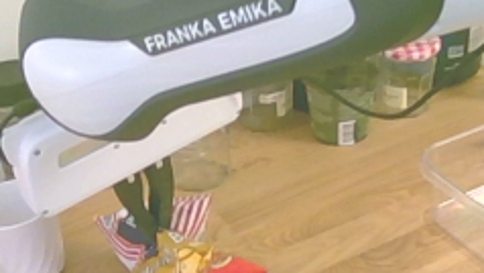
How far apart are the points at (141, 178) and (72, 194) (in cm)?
6.8
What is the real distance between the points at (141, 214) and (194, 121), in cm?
9.8
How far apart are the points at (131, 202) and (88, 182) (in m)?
0.058
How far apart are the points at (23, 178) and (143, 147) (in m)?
0.100
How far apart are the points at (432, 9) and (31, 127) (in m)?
0.350
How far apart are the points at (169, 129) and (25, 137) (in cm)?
12.1
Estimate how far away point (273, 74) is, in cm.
38.9
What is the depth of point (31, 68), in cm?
45.0
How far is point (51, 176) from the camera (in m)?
0.617
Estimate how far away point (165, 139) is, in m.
0.665
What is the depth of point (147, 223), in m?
0.716
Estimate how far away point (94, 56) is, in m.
0.424
